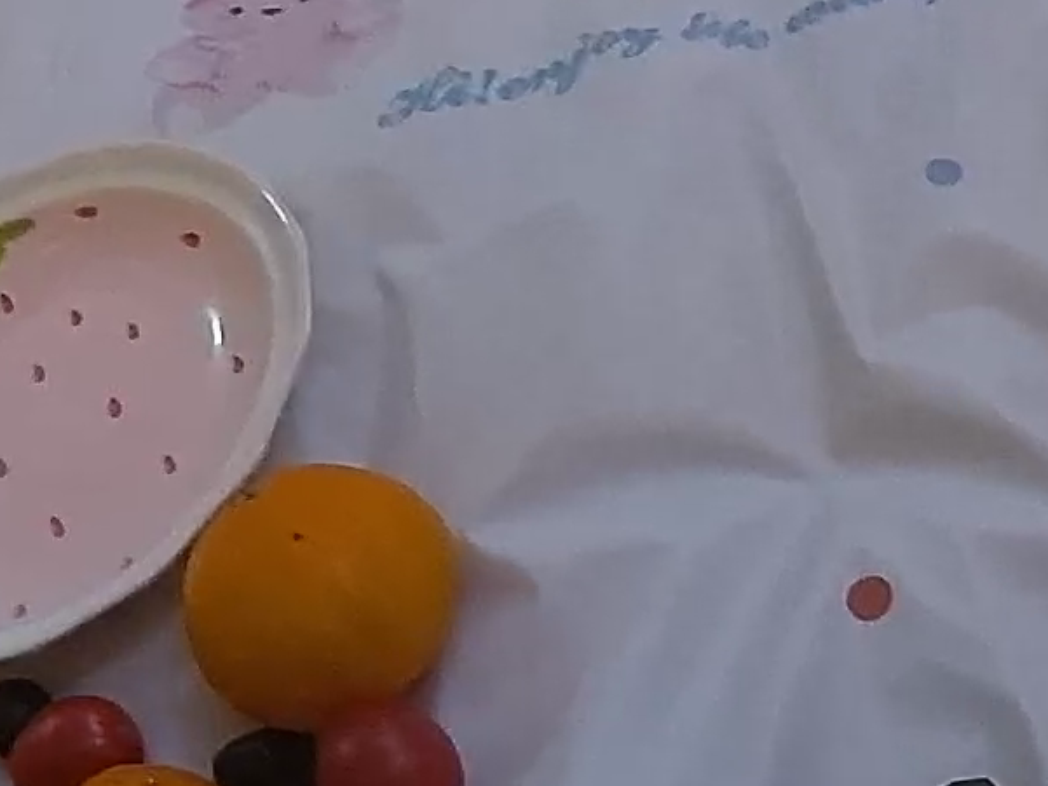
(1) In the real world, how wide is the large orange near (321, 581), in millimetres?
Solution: 61 mm.
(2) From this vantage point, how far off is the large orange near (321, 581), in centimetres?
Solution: 22.5 cm.
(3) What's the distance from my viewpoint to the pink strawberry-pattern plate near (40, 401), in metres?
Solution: 0.336 m.
